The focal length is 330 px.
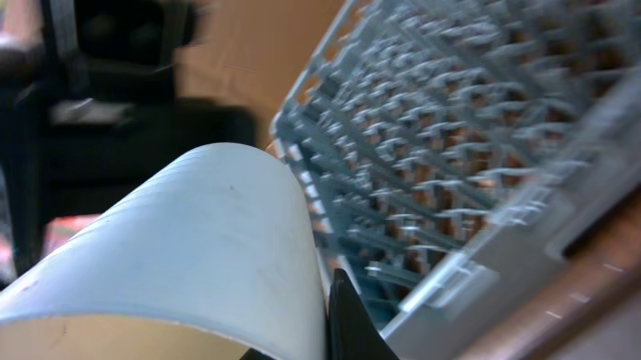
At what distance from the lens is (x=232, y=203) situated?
0.09 metres

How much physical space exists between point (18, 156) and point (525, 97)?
0.39 meters

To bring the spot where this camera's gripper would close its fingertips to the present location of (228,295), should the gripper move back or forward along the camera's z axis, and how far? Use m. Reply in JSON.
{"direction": "back", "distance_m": 0.035}

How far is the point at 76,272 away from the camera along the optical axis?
0.06m

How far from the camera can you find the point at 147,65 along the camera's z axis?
163 mm

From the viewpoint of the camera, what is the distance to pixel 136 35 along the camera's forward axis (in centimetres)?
15.2

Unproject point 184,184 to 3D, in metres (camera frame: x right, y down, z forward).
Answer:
(-0.037, 0.002, 0.091)

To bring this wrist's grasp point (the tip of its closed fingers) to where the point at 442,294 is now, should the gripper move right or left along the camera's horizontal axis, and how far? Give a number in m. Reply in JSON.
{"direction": "right", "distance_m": 0.095}

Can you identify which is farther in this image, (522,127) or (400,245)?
(400,245)

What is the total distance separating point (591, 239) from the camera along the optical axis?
0.826 ft

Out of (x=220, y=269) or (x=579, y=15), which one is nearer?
(x=220, y=269)

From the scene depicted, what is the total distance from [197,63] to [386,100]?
46.4 cm

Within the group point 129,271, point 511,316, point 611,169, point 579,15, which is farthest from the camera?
point 579,15

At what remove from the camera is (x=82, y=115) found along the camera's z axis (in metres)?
0.17

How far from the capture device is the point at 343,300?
7.2 cm

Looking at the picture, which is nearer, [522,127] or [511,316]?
[511,316]

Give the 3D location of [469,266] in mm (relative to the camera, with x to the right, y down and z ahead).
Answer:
(111, 65, 237)

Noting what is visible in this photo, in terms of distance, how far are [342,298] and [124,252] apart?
4.7cm

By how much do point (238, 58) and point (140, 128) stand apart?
25.05 inches

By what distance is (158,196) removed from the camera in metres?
0.09

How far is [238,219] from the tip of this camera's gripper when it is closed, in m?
0.03

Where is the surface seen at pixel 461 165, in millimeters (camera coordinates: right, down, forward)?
(162, -15, 366)

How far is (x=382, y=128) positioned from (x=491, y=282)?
29.7cm

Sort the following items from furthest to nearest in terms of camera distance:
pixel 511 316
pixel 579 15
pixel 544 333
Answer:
pixel 579 15 > pixel 511 316 > pixel 544 333

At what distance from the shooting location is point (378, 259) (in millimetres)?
407

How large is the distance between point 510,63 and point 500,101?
0.153 feet

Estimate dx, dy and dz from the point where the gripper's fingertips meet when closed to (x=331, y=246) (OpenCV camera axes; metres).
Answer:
(0.017, 0.049, 0.304)
